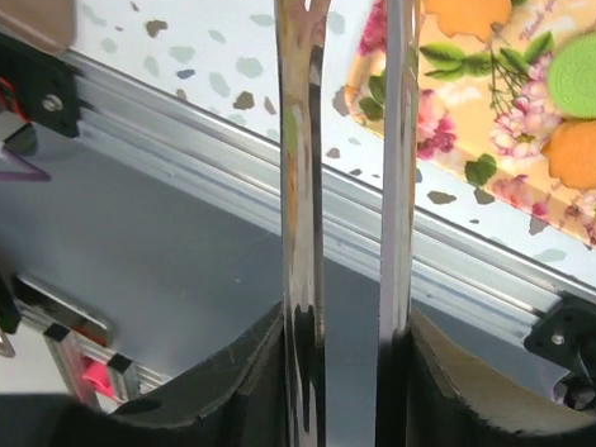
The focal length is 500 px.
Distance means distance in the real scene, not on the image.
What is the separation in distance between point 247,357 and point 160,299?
52.6cm

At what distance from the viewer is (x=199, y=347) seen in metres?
0.645

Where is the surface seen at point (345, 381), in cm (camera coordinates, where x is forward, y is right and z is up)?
(55.4, 5.4, -18.0)

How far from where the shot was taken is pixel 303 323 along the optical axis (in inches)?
4.87

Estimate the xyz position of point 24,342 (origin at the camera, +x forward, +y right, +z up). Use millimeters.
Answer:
(806, -423, -186)

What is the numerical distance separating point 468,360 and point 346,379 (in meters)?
0.480

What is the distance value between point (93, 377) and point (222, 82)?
661 mm

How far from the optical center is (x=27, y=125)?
0.478m

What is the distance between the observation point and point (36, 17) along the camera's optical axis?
388mm

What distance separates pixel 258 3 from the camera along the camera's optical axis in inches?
11.97

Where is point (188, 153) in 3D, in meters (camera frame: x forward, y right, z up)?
(0.414, -0.087, 0.055)

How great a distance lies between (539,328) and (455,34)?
0.235 meters

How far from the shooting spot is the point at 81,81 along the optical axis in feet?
1.354

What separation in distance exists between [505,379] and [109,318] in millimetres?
683

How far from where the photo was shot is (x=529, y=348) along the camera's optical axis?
0.386 m

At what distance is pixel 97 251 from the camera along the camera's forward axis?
0.582 meters

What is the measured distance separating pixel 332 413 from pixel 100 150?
16.10 inches

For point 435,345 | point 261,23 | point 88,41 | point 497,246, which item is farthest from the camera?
point 88,41

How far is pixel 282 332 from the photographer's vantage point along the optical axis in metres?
0.117

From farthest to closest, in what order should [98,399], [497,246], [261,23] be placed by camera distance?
[98,399]
[497,246]
[261,23]

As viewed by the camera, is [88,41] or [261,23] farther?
[88,41]

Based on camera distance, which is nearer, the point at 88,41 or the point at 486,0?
the point at 486,0
